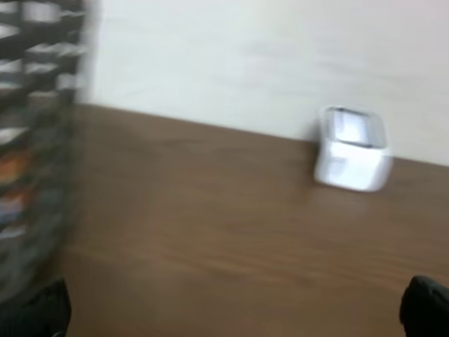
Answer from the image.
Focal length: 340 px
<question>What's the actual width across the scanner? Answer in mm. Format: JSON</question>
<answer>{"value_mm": 104}</answer>
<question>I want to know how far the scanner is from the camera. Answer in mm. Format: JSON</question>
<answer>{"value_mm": 485}</answer>
